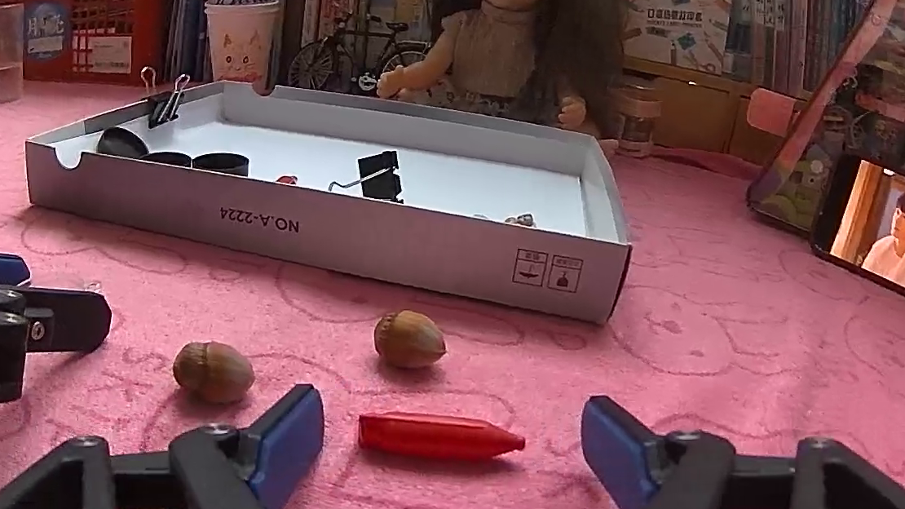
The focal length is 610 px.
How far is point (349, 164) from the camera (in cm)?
39.6
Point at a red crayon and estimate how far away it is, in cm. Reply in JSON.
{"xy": [399, 434], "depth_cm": 15.8}
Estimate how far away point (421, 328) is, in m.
0.196
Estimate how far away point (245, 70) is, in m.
0.569
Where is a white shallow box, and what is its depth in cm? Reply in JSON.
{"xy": [463, 165], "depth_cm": 42.7}
